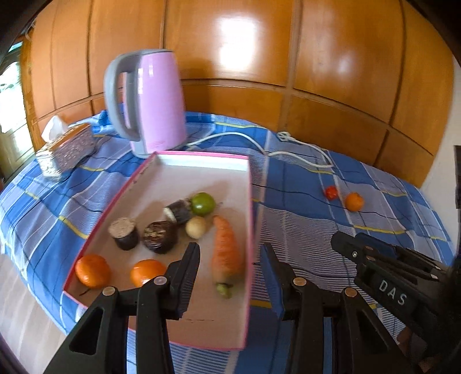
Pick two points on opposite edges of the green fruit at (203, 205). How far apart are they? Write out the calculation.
Actual span ~ 2.9 cm
Opposite edges: (197, 193), (207, 213)
Span in the image = sqrt((207 - 197)**2 + (213 - 193)**2) = 22 px
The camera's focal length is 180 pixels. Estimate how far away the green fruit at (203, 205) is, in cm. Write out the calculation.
Distance from the camera = focal length * actual span / span in the image = 180 * 2.9 / 22 = 23.7 cm
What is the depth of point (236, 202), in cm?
26.5
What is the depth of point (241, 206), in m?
0.258
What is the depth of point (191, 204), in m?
0.225
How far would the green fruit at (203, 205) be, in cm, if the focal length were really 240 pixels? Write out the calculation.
Distance from the camera = focal length * actual span / span in the image = 240 * 2.9 / 22 = 31.6 cm
